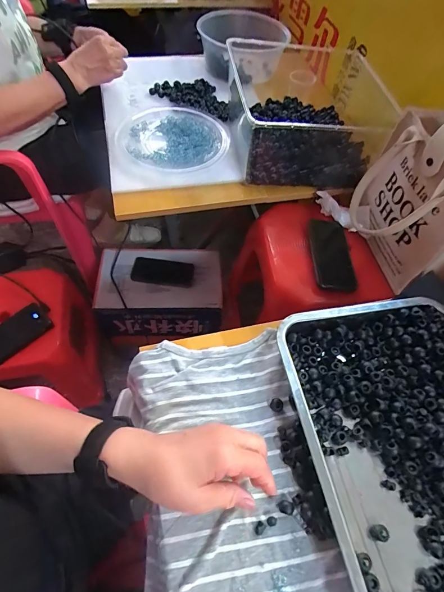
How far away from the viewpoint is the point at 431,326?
444mm

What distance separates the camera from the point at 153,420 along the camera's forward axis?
39.3 cm

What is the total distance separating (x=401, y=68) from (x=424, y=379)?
120.1 cm

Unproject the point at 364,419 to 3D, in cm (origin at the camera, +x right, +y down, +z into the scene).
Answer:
(16.9, 14.7, 40.0)

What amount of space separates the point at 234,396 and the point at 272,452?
3.00 inches

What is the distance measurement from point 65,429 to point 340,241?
61.3 centimetres

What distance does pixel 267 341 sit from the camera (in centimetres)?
45.7

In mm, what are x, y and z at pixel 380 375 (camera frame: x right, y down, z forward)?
(197, 99, 419)

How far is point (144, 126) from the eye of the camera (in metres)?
0.727

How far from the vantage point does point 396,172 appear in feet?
1.897

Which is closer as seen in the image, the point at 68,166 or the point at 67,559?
the point at 67,559

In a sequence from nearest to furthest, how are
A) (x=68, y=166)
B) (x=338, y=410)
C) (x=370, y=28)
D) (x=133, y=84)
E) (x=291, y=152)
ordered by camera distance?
(x=338, y=410)
(x=291, y=152)
(x=133, y=84)
(x=68, y=166)
(x=370, y=28)

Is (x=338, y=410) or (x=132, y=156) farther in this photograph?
(x=132, y=156)

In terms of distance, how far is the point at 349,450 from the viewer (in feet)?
1.270

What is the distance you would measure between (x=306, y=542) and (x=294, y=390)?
14.9cm

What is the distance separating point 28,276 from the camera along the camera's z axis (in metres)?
0.795

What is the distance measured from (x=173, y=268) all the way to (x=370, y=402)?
0.649m

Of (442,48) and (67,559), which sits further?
(442,48)

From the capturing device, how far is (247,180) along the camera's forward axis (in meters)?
0.669

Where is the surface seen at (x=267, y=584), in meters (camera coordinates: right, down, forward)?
(0.043, 0.277, 0.323)

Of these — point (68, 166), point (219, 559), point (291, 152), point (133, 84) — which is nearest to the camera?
point (219, 559)

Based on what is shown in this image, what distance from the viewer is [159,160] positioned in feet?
2.274

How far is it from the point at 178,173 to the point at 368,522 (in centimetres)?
62.4
